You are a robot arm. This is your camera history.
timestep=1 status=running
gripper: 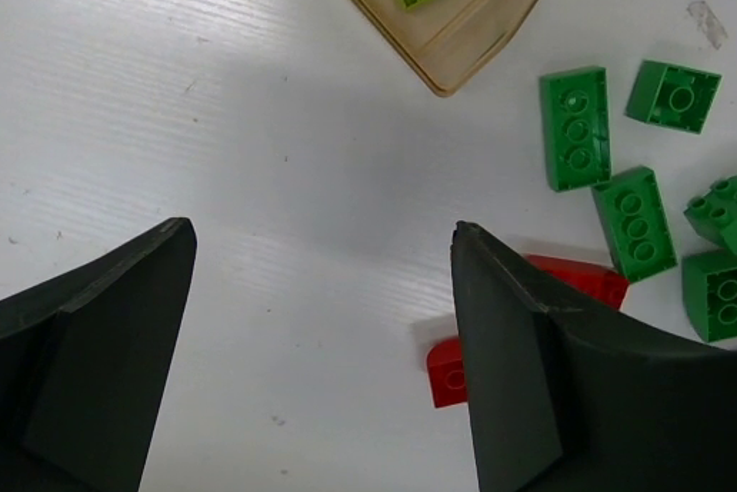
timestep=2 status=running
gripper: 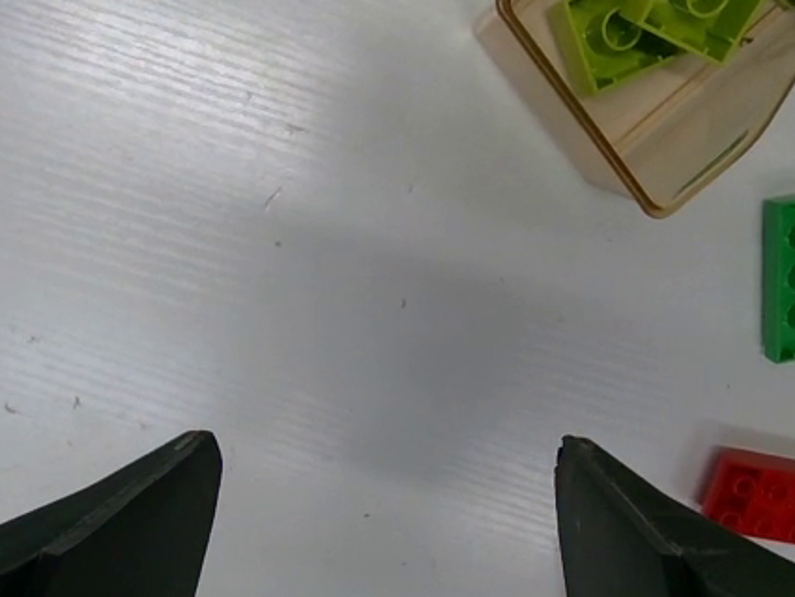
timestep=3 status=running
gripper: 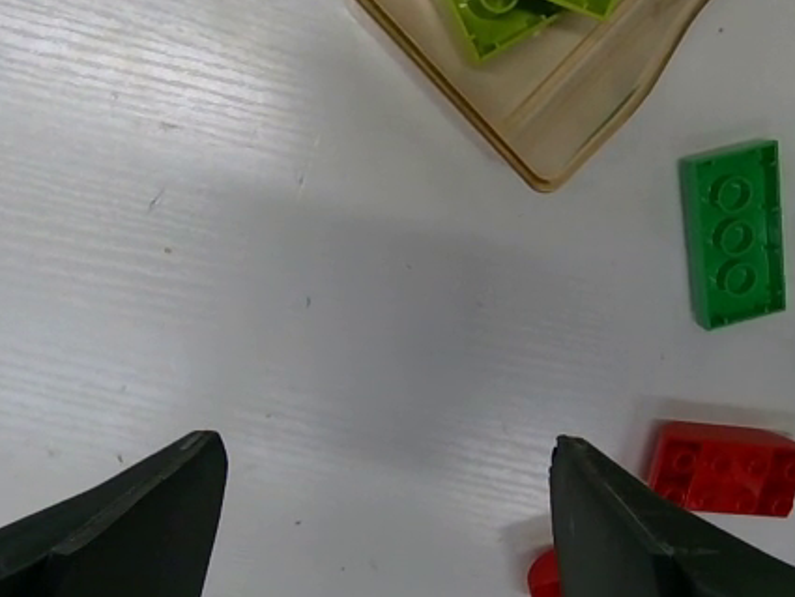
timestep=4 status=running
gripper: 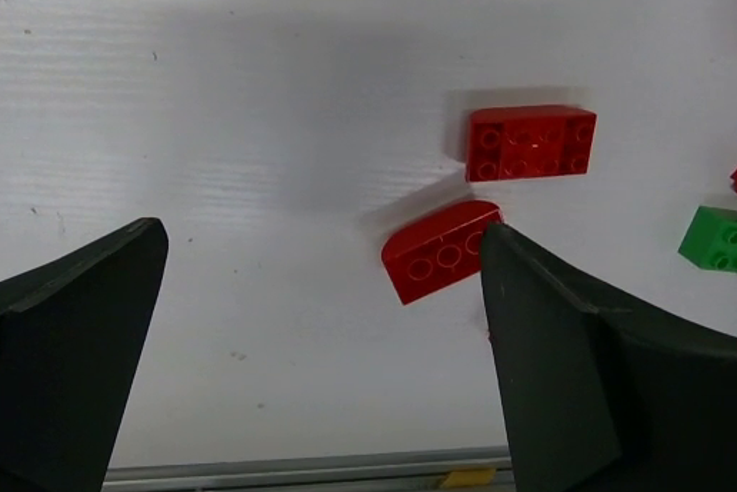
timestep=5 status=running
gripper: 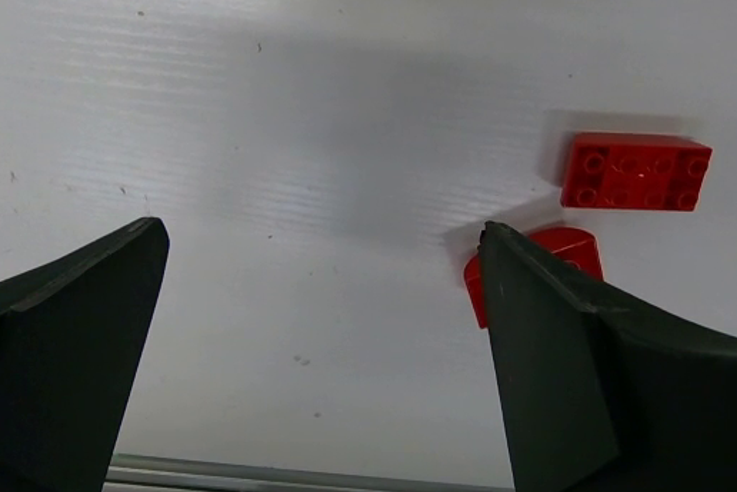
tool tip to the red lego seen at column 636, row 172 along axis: 7.9 centimetres
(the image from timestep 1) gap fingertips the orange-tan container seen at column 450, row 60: 17.7 centimetres
